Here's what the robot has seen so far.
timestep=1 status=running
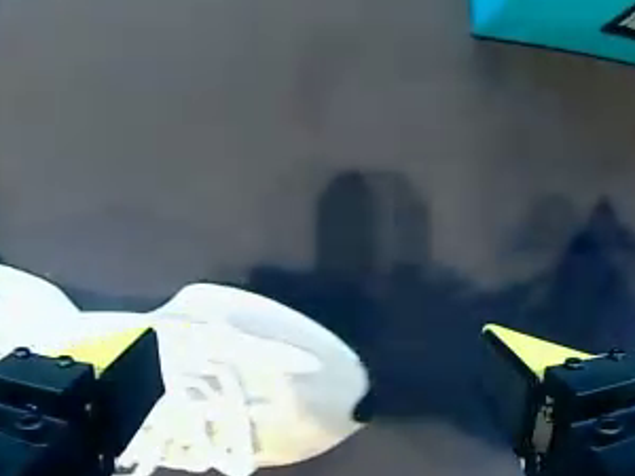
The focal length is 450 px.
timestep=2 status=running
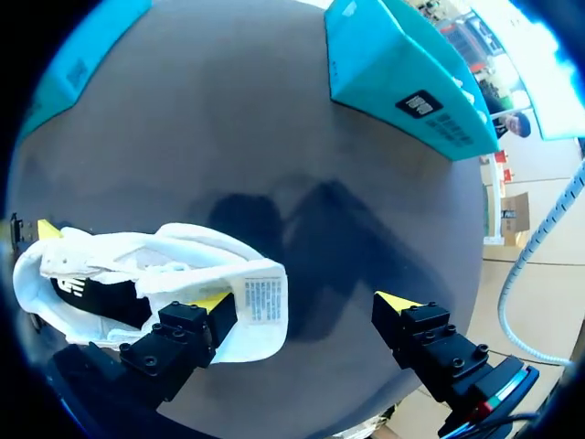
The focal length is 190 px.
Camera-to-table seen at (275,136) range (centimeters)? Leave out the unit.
19.2
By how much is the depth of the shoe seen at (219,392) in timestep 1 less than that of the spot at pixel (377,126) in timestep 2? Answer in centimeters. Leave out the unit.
5.7
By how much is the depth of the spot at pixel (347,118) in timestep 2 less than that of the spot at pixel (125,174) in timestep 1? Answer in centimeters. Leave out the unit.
4.2
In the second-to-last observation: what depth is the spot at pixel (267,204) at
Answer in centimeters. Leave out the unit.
27.1
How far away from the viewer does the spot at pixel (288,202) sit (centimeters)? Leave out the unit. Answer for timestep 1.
27.1
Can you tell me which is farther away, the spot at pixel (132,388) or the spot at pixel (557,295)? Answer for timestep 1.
spot at pixel (557,295)
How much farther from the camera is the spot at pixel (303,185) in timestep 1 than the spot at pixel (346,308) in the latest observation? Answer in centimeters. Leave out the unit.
4.3
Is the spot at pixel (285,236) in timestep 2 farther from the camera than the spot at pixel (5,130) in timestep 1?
No
